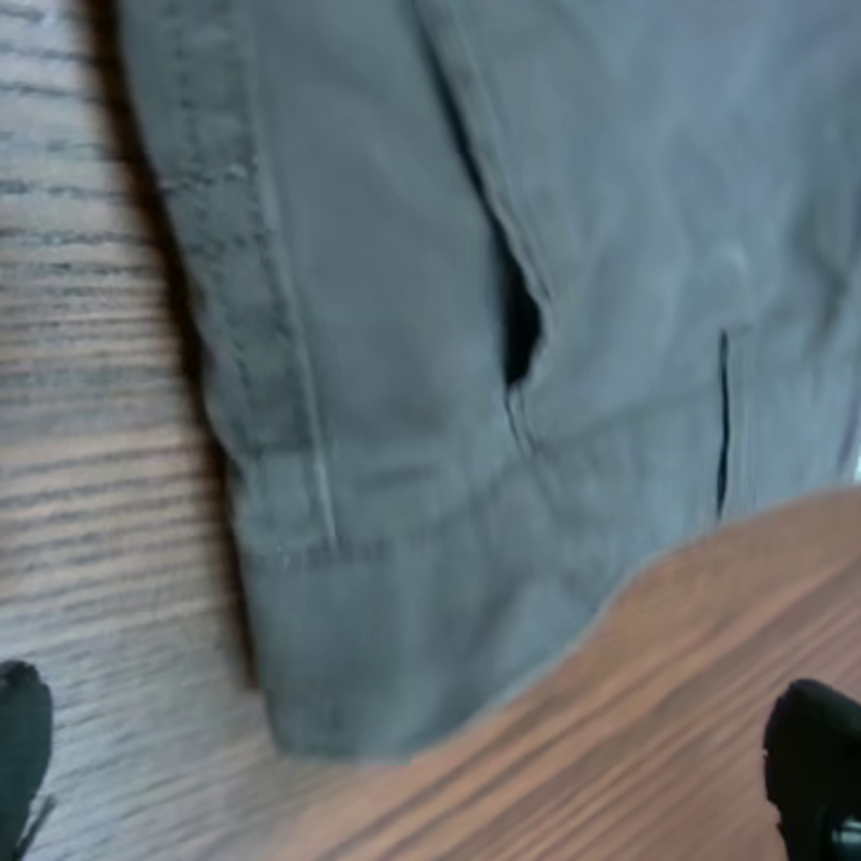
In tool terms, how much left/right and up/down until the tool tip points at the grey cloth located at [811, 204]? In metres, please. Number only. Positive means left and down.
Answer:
-0.111, -0.035
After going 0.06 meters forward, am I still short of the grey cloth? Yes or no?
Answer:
Yes.
